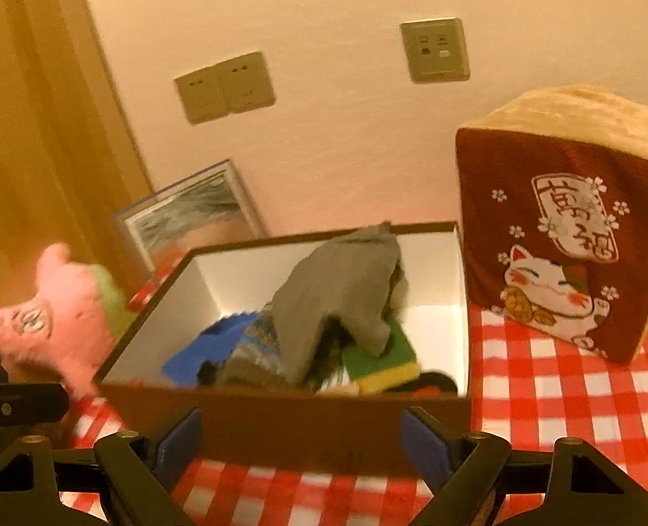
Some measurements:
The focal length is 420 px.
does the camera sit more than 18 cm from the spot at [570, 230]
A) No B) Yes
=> B
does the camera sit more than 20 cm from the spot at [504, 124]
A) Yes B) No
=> A
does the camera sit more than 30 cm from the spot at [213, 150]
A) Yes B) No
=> A
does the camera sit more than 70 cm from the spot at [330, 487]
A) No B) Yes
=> A
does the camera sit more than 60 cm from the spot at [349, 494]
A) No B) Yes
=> A
